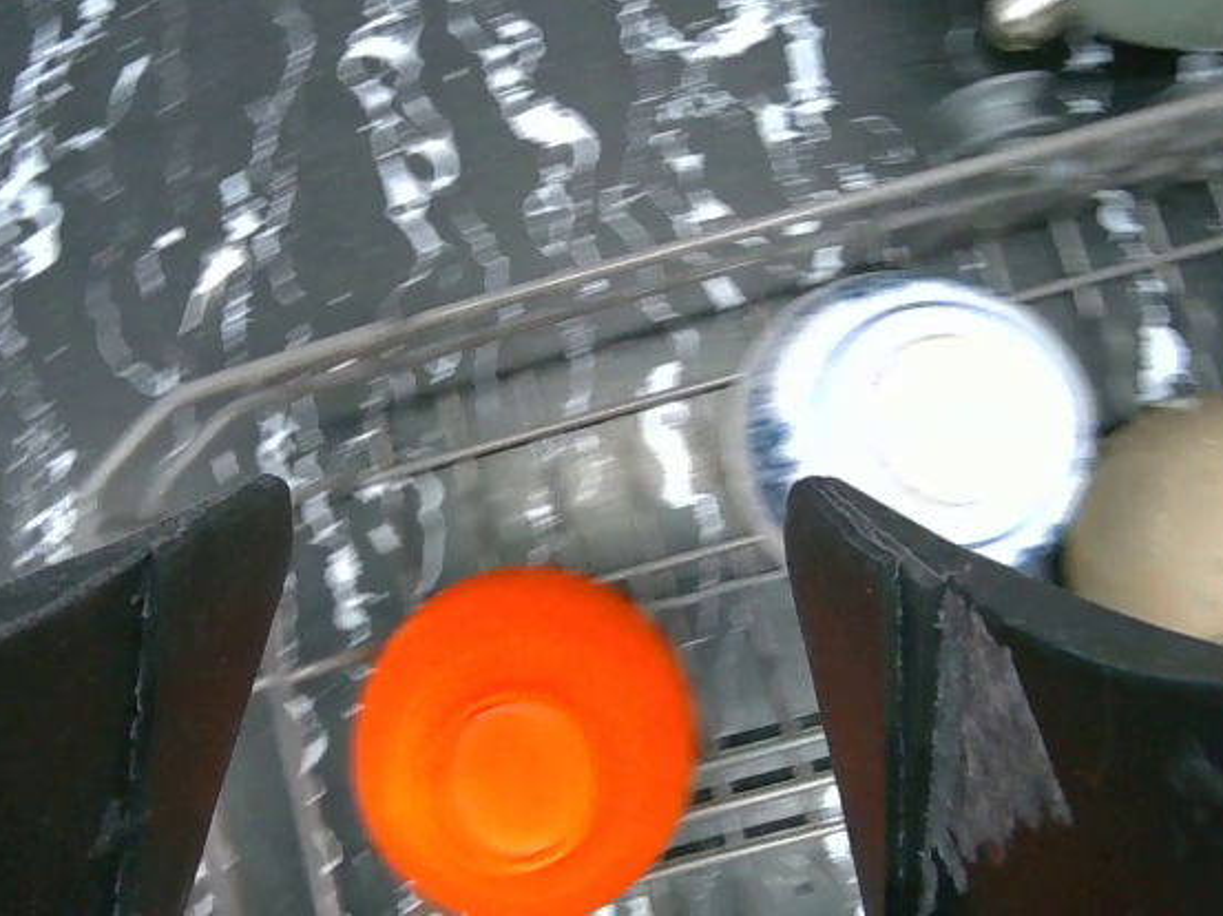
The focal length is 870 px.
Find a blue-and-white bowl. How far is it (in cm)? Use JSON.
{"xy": [918, 419], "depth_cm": 24.7}
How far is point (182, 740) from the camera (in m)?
0.107
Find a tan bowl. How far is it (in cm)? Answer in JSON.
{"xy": [1193, 521], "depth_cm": 23.9}
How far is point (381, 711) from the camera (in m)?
0.261
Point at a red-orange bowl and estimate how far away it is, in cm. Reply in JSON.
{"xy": [525, 737], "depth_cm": 23.9}
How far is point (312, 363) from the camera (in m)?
0.326
